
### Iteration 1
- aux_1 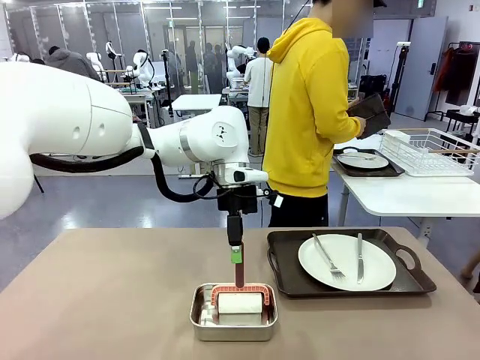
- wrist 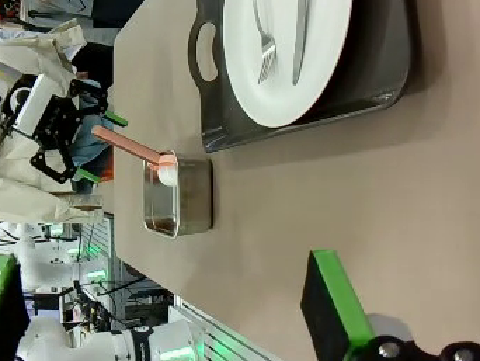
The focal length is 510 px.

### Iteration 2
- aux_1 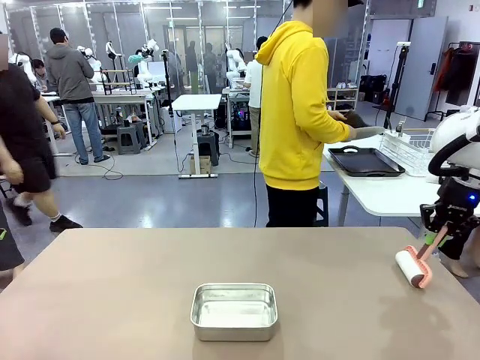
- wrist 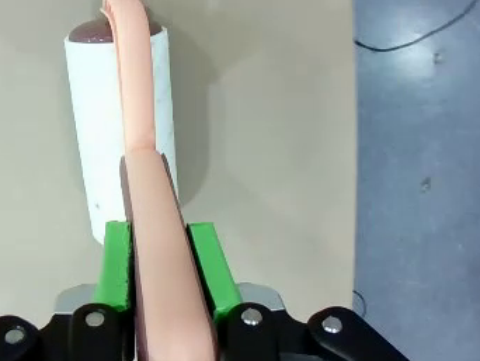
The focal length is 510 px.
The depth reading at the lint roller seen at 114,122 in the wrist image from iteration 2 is 19.8 centimeters.
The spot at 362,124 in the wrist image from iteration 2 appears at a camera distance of 122.2 centimeters.
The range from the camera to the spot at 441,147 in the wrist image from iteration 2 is 124.8 centimeters.
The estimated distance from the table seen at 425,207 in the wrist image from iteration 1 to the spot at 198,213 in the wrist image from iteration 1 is 39.2 centimeters.
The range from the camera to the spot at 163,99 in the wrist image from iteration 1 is 93.0 centimeters.
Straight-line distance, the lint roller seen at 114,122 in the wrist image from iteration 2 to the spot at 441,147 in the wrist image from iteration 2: 119.7 centimeters.
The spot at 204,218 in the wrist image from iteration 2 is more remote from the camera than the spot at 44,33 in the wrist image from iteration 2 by 4.8 centimeters.
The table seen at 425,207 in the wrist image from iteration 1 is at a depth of 36.8 centimeters.
